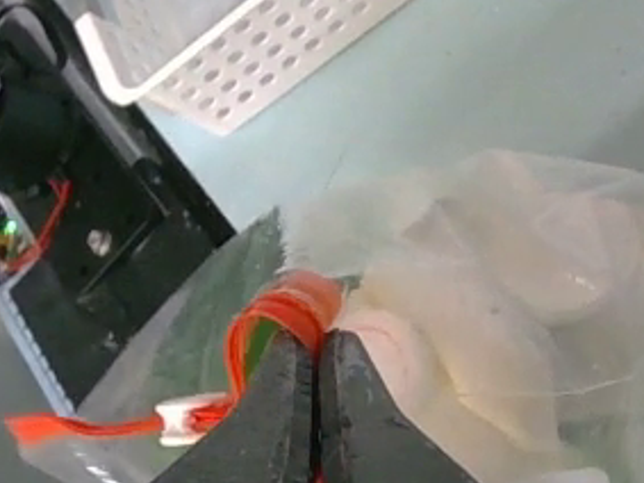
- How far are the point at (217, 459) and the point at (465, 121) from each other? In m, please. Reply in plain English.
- distance from the point at (217, 459) to the point at (465, 121) is roughly 0.390 m
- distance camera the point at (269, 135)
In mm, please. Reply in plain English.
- Measured from the camera, the point at (269, 135) is 519 mm away.
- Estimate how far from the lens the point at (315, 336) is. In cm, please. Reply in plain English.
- The depth of the point at (315, 336) is 13.9 cm.
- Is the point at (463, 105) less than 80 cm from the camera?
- Yes
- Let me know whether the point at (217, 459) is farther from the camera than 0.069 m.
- Yes
